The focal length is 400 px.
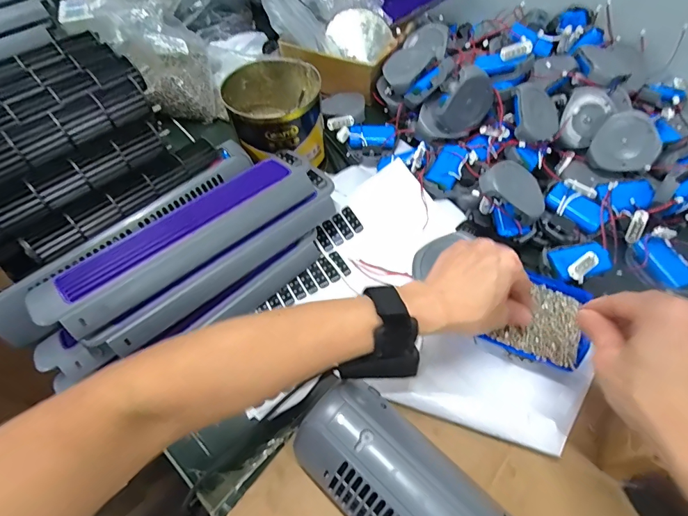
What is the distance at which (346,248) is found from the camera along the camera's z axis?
1.599ft

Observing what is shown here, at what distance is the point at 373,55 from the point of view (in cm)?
64.3

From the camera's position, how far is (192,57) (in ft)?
1.952

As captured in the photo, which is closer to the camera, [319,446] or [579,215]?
[319,446]

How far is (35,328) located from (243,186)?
0.242 m

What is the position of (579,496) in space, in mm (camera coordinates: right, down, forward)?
(200, 202, 336)

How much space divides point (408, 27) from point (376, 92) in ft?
0.441

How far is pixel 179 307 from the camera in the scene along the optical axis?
0.399 meters

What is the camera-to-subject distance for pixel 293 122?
1.559ft

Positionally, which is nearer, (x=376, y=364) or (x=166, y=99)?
(x=376, y=364)

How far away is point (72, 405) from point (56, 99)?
344mm

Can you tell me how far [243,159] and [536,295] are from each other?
363mm

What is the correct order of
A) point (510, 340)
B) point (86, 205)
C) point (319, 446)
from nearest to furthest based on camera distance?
point (319, 446)
point (510, 340)
point (86, 205)

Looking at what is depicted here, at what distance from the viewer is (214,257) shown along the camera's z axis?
40.8cm

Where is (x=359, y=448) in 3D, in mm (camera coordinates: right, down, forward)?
(12, 140, 295)

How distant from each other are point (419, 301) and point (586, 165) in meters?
0.377

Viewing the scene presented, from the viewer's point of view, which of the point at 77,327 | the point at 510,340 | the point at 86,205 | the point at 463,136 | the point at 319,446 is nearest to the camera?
the point at 319,446

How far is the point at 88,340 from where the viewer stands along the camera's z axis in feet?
1.172

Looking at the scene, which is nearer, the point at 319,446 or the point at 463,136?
the point at 319,446

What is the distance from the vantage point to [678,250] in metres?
0.457

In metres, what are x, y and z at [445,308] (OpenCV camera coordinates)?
(0.079, 0.039, 0.310)

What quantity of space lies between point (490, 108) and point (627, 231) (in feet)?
0.749

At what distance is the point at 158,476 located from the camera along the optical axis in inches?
23.02
